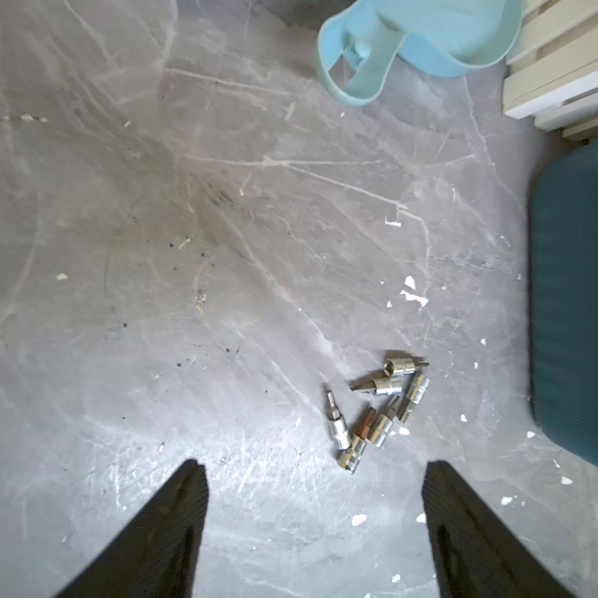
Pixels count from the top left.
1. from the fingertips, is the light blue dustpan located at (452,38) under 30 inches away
Yes.
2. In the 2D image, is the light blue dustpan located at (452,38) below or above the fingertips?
Above.
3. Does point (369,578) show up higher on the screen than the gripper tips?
No.
